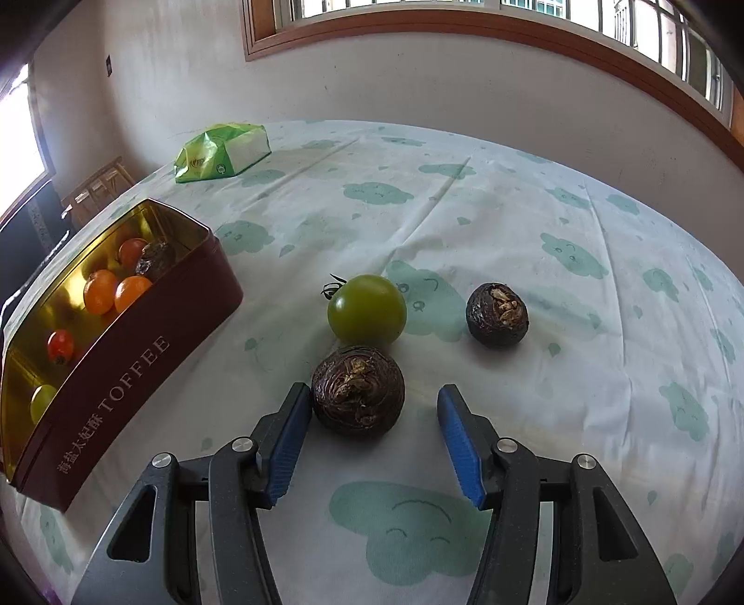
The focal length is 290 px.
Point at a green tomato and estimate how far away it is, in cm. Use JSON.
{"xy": [368, 307], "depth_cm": 12.5}
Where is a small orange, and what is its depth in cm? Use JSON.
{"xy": [133, 286], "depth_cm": 14.6}
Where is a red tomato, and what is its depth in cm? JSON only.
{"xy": [130, 251], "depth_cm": 18.7}
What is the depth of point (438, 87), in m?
0.505
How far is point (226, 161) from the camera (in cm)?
30.2
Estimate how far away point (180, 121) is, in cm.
96.8
